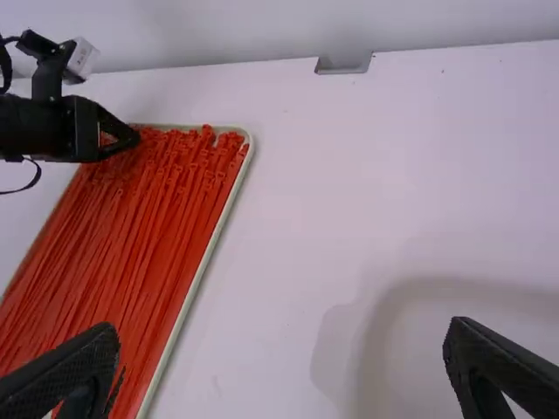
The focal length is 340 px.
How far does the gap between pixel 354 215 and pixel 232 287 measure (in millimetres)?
129

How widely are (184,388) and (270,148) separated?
248 mm

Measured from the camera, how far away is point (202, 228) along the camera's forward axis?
1.146 ft

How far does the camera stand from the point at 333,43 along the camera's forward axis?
42.0 centimetres

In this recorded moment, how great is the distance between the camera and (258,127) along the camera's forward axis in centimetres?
40.1

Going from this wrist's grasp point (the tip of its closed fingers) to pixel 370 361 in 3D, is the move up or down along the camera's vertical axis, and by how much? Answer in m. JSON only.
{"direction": "down", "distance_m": 0.074}

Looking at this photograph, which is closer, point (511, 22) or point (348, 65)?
point (511, 22)

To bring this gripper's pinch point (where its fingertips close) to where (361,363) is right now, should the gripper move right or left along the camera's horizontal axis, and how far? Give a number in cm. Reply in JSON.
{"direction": "right", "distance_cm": 5.9}

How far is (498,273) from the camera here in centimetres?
24.6

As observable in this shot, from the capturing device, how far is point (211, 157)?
39.1 centimetres

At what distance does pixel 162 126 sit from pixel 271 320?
300 millimetres

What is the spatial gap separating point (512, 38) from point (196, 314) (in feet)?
1.367

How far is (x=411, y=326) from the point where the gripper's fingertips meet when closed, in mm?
188

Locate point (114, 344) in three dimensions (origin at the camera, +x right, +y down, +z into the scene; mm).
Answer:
(-46, 36, 94)

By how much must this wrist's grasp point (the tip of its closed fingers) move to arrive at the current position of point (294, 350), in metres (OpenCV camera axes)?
(0.011, 0.074, 0.177)

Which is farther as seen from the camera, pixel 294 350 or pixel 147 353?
pixel 147 353

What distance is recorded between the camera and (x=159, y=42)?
518mm

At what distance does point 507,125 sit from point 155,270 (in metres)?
0.354

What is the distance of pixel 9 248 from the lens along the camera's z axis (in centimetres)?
46.0

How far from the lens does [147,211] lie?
0.382 meters

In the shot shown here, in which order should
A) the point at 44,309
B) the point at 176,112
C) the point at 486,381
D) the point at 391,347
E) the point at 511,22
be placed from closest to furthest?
1. the point at 486,381
2. the point at 391,347
3. the point at 511,22
4. the point at 44,309
5. the point at 176,112

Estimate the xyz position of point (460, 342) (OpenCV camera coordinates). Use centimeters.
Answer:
(4.6, 3.3, 8.7)

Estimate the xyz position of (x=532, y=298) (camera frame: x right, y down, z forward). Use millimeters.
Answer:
(172, 58, 231)

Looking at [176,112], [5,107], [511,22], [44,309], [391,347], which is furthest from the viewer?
[176,112]

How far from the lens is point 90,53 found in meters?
0.372

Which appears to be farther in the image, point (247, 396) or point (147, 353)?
point (147, 353)

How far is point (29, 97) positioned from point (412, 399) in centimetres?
79.4
